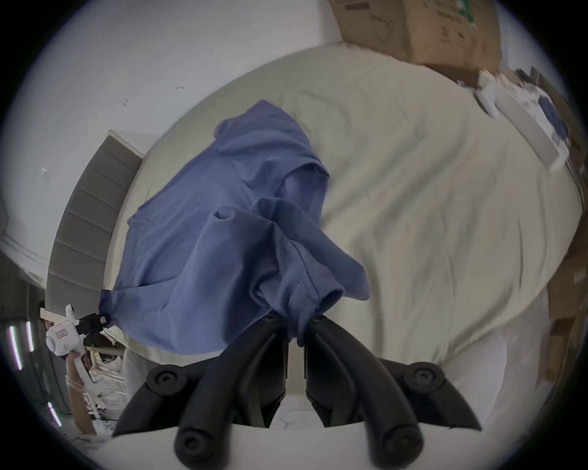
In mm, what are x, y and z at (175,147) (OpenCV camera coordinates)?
(-435, -327, 493)

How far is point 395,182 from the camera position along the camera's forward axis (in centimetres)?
16.7

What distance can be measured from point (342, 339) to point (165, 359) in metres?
0.33

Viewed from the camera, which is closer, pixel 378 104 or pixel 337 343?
pixel 337 343

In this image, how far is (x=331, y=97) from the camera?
265mm

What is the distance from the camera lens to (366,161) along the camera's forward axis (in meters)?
0.19

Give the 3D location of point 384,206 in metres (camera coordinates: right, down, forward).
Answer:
(0.094, -0.030, 0.162)

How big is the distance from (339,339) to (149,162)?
3.478 feet

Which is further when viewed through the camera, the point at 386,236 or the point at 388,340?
the point at 386,236

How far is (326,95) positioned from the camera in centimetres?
27.3

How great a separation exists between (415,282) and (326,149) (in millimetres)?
193

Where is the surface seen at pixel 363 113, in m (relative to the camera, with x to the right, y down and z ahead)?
(0.112, -0.196, 0.221)

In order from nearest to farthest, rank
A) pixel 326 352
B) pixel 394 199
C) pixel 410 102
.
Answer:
pixel 326 352, pixel 394 199, pixel 410 102

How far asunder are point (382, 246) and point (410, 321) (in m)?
0.07

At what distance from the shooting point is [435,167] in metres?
0.15

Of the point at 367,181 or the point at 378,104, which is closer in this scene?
the point at 367,181

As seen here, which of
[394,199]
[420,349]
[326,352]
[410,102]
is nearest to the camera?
[326,352]

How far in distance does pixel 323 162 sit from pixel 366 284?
156mm

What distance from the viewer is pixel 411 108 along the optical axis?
0.19 meters

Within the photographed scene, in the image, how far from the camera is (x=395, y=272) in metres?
0.14

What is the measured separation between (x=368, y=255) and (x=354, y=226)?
3.2 centimetres

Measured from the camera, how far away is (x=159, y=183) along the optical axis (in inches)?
16.62

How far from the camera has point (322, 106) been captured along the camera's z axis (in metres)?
0.26
